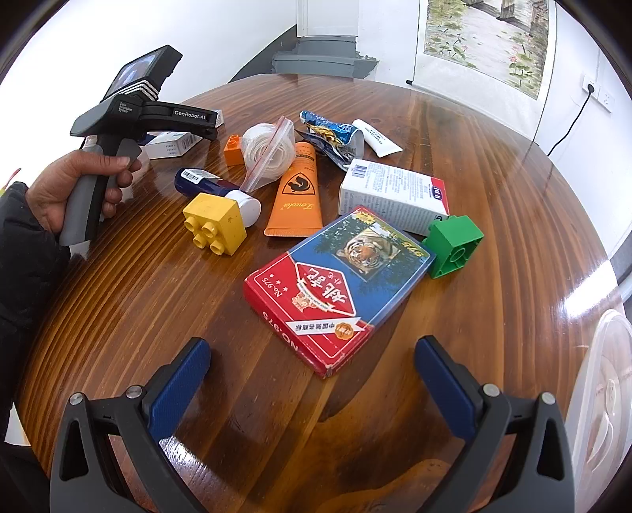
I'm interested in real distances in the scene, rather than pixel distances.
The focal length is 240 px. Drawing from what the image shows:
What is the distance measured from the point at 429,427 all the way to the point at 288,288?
0.098m

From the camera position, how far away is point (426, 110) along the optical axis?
37.6cm

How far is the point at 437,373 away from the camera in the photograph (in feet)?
0.273

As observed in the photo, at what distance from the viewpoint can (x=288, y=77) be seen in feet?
1.872

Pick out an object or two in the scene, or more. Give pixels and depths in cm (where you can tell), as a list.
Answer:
- clear tub (604,394)
- playing-card pack (339,284): 11.3 cm
- white carton (390,193): 14.6 cm
- green block (454,245): 11.5 cm
- yellow block (215,222): 12.7 cm
- bench (493,166): 24.5 cm

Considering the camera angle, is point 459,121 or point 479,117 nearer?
point 459,121

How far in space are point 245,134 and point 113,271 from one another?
5.99 inches

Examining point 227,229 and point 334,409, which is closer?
point 334,409

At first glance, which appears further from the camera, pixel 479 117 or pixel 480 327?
pixel 479 117

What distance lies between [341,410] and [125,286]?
0.160 meters

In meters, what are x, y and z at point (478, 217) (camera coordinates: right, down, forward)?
(0.149, -0.047, 0.175)

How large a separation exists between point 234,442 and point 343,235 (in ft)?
0.393

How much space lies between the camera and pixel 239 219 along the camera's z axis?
0.144m

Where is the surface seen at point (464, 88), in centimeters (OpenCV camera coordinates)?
(76.2, -89.7, 76.5)

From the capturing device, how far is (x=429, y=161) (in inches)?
8.99

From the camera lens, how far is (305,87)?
17.65 inches

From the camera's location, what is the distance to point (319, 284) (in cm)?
11.3

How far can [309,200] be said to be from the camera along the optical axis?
0.160 meters
